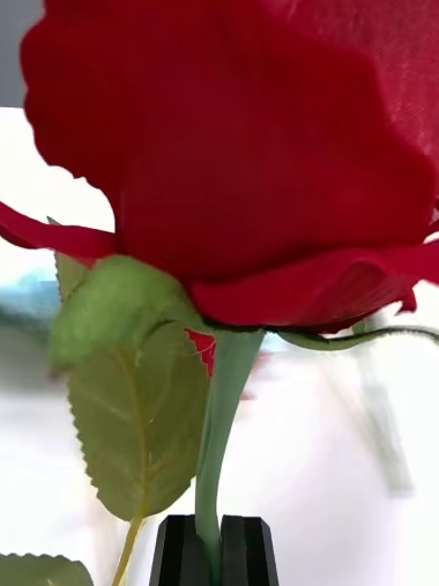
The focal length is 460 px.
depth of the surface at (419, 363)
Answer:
55 cm
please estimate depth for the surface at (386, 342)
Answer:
54 cm
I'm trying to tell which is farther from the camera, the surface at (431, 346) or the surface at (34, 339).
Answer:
the surface at (431, 346)
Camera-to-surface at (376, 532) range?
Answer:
40 cm
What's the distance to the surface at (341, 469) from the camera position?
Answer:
42 cm
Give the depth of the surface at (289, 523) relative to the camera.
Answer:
37 cm
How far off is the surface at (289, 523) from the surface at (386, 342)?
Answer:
25 cm
